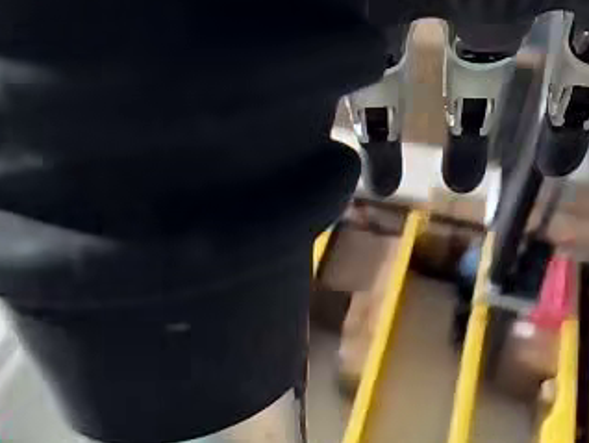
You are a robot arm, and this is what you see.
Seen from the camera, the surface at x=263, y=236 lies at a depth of 68 mm.
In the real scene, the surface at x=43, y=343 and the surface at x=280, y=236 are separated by 33 mm, point to point.
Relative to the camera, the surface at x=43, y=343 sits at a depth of 74 mm.
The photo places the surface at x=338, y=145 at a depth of 77 mm.
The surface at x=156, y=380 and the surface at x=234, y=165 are 32 mm apart.
